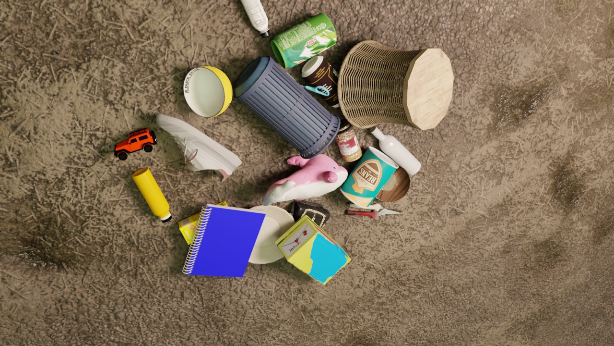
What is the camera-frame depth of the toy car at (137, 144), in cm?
103.2
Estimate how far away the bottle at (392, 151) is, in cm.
127.0
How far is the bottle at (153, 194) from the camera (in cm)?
109.3
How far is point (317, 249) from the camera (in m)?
1.21
